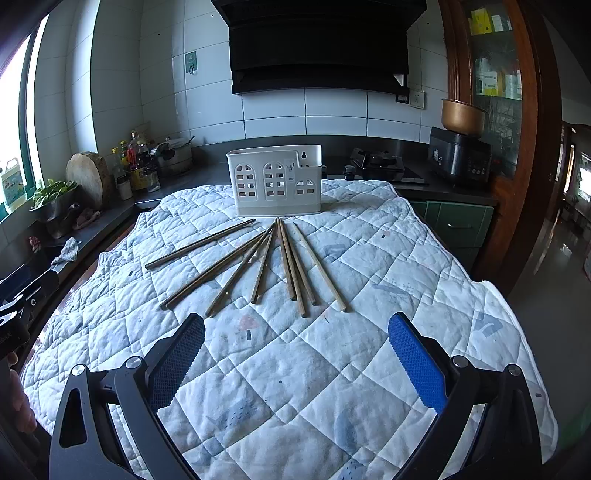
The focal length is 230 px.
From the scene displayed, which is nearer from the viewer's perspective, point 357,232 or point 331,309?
point 331,309

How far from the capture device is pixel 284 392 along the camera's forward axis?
18.3cm

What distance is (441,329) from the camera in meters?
0.219

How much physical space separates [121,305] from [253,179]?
34.6 centimetres

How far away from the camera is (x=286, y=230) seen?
436 mm

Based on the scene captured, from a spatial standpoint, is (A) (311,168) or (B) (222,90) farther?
(B) (222,90)

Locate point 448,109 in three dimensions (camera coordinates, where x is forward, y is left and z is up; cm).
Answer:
(66.8, -66.3, 61.2)

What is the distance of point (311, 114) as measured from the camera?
1033 mm

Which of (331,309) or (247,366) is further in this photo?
(331,309)

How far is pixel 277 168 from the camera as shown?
0.432 m

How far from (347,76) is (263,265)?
3.468 feet

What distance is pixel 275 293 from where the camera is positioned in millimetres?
298

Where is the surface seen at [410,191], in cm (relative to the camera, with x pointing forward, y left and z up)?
(70.8, -41.0, 21.1)

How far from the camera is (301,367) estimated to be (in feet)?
0.678

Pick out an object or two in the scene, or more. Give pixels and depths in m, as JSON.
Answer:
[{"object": "quilted white cloth", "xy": [296, 369], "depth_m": 0.205}, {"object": "stove", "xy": [381, 163], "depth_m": 0.881}, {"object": "white plastic utensil holder", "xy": [275, 181], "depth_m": 0.448}]

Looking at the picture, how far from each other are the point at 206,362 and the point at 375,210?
453 mm

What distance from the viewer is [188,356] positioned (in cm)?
8.8

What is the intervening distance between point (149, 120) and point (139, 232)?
41.23 inches
